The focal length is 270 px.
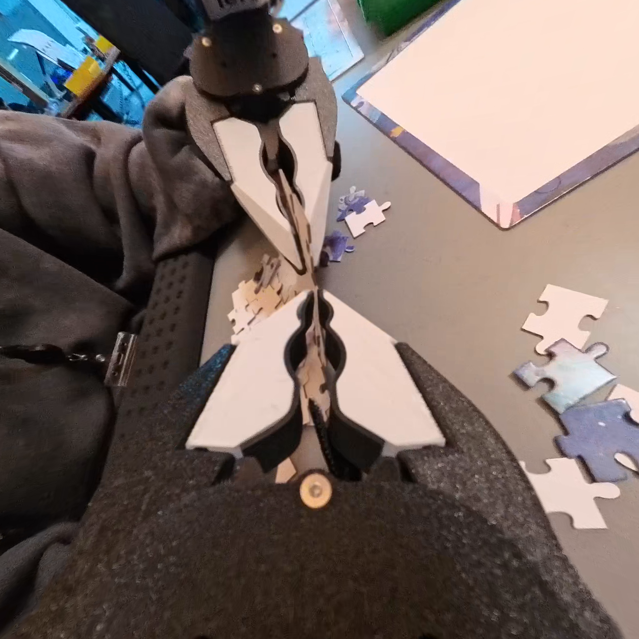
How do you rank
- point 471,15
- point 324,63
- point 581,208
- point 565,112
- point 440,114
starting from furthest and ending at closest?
1. point 324,63
2. point 471,15
3. point 440,114
4. point 565,112
5. point 581,208

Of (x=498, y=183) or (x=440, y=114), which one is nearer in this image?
(x=498, y=183)

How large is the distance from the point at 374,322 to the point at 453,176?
5.42 inches

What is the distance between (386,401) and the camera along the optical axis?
0.074 metres

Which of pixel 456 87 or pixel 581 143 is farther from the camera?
pixel 456 87

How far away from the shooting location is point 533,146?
0.645 feet

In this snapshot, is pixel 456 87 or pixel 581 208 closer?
pixel 581 208

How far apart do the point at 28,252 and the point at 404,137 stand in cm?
43.9

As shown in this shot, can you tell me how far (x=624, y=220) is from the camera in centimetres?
15.4

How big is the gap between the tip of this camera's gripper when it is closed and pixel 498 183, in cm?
16.5

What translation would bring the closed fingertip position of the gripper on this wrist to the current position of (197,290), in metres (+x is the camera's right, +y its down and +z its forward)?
(-0.141, -0.019, 0.161)

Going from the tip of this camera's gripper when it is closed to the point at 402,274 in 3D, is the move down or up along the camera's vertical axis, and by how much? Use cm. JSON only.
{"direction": "up", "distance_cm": 2.0}

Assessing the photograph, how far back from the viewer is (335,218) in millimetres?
267

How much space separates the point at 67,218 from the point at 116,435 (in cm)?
28.0

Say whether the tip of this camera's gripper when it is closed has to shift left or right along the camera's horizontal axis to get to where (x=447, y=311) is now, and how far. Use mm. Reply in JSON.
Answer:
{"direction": "right", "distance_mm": 87}

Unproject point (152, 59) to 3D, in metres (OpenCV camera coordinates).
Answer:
(-0.582, -0.905, 0.932)

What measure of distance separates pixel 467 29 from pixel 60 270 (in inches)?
21.29

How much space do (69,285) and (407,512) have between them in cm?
45.4

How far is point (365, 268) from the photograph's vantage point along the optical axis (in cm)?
22.7

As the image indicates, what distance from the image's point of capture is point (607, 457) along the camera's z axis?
0.122 metres

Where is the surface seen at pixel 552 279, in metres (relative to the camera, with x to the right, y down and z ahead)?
(0.139, -0.024, 0.160)

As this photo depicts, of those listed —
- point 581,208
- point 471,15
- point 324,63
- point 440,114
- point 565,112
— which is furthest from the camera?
point 324,63

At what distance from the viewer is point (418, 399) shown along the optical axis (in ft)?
0.245

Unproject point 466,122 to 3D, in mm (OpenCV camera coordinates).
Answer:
(129, -172, 234)

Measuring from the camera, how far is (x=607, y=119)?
0.587 feet

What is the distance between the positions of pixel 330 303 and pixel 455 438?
71mm

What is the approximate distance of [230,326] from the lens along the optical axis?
0.924ft
